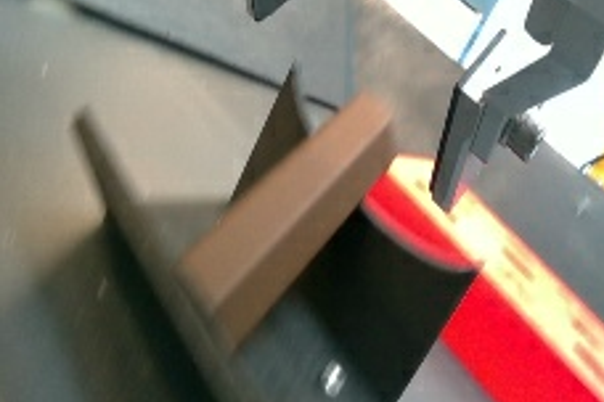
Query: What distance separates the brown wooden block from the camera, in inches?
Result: 5.6
